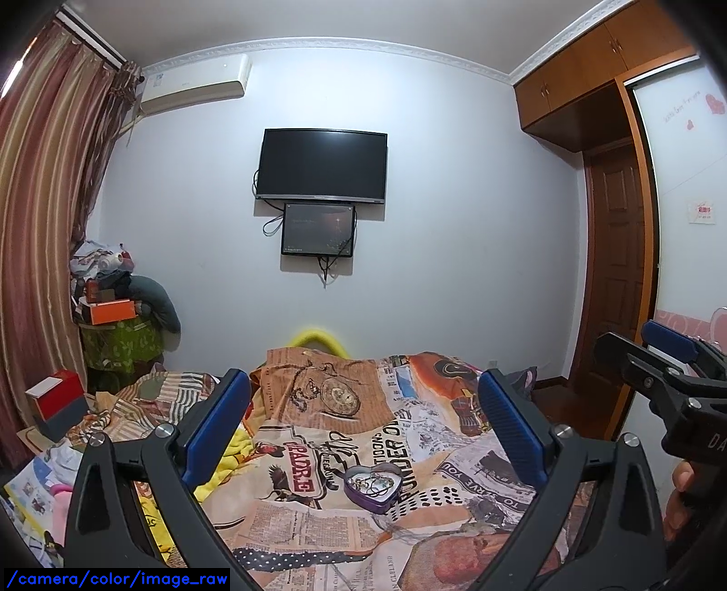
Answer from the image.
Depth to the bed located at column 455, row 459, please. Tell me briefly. It's roughly 0.43 m from the lens.
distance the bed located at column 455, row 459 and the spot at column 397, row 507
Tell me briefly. It's about 0.14 m.
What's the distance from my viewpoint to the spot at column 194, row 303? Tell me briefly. Roughly 1.51 m from the viewpoint.
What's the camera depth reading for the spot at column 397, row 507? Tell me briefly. Close to 0.35 m.
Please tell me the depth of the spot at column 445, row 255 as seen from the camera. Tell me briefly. Its depth is about 1.67 m.
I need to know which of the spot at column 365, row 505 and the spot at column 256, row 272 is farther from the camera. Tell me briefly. The more distant is the spot at column 256, row 272.
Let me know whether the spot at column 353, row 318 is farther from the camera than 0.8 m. yes
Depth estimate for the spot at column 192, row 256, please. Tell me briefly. The camera is 1.47 m from the spot at column 192, row 256.
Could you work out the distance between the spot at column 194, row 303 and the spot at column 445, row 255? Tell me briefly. Straight line: 1.59 m.
